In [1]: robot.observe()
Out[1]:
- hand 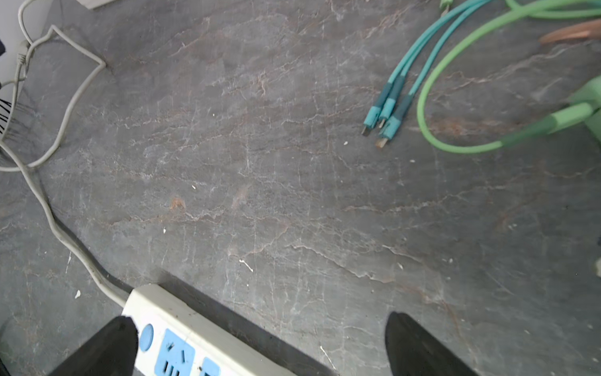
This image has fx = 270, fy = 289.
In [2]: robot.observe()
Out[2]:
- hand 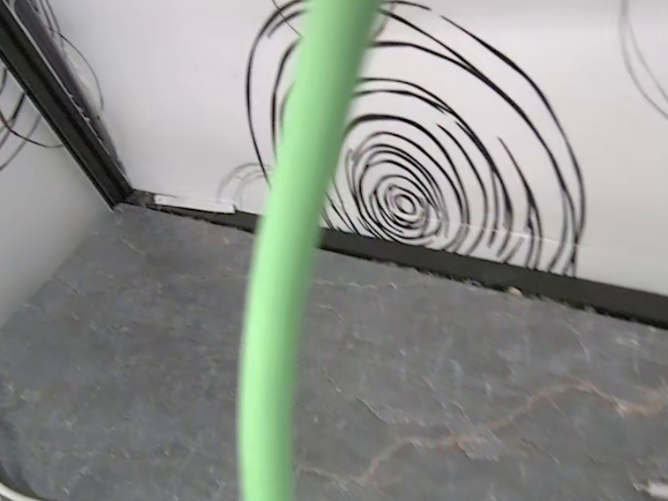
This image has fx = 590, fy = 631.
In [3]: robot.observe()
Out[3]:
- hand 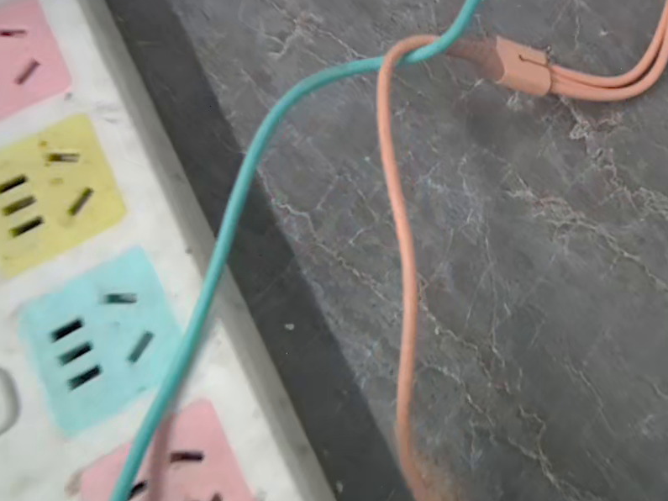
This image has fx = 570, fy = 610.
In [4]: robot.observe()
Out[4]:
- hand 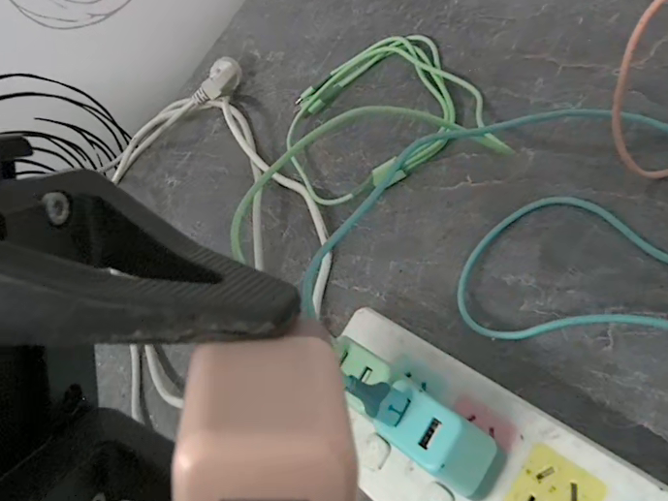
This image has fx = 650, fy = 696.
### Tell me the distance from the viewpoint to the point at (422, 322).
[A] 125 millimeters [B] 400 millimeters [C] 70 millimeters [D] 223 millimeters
[B] 400 millimeters

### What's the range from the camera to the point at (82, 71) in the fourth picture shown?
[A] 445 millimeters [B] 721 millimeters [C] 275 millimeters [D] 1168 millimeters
[B] 721 millimeters

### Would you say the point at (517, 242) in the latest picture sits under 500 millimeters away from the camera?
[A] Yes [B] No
[A] Yes

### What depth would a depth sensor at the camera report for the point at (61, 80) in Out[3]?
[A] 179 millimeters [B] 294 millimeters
[A] 179 millimeters

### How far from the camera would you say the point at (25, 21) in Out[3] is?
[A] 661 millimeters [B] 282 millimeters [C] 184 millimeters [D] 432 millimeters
[C] 184 millimeters

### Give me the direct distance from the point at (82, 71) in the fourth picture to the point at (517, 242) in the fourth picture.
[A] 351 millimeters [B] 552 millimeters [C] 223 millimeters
[B] 552 millimeters

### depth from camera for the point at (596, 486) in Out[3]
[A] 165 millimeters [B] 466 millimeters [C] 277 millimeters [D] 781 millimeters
[A] 165 millimeters

